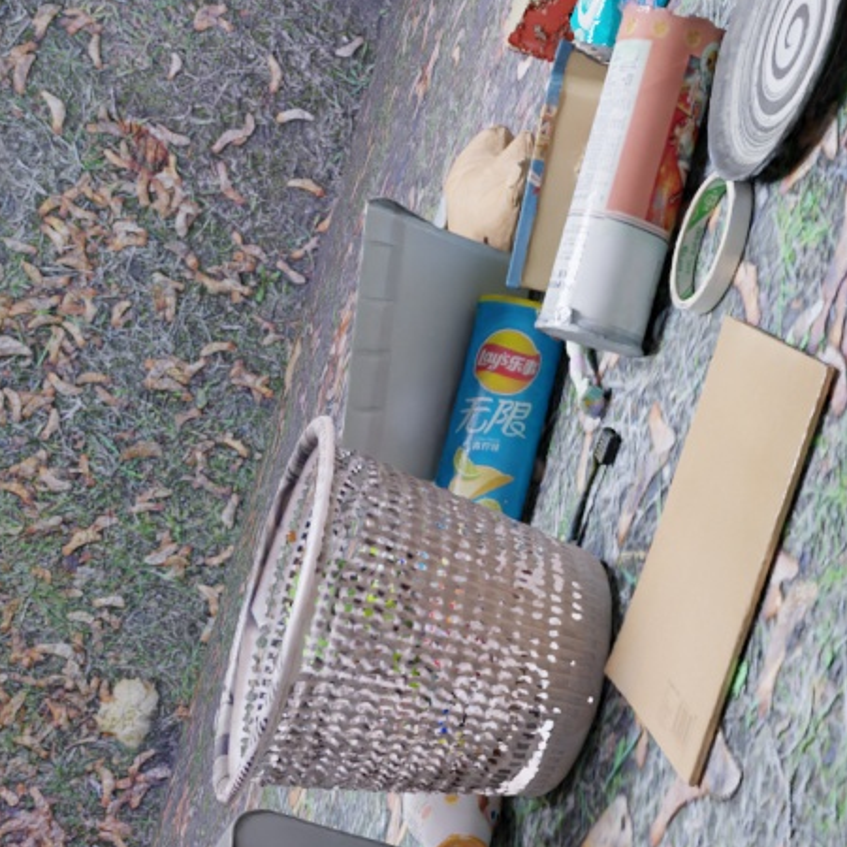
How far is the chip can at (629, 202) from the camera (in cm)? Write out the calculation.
Edges: (682, 14), (589, 348)
Physical size parallel to the image plane ≈ 22.0 cm
Size in the image = √((682 - 589)² + (348 - 14)²) = 347 px
Focal length ≈ 1730 px
Distance = focal length × physical size / size in the image = 1730 × 22.0 / 347 = 109.7 cm
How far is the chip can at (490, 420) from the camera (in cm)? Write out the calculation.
Edges: (527, 296), (475, 503)
Physical size parallel to the image plane ≈ 15.6 cm
Size in the image = √((527 - 475)² + (503 - 296)²) = 213 px
Distance = focal length × physical size / size in the image = 1730 × 15.6 / 213 = 126.7 cm
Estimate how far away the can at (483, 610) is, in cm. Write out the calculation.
Edges: (495, 513), (496, 694)
Physical size parallel to the image plane ≈ 12.2 cm
Size in the image = √((496 - 495)² + (694 - 513)²) = 181 px
Distance = focal length × physical size / size in the image = 1730 × 12.2 / 181 = 116.6 cm
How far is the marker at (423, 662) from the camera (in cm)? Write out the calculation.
Edges: (424, 551), (425, 713)
Physical size parallel to the image plane ≈ 11.8 cm
Size in the image = √((425 - 424)² + (713 - 551)²) = 162 px
Distance = focal length × physical size / size in the image = 1730 × 11.8 / 162 = 126.0 cm
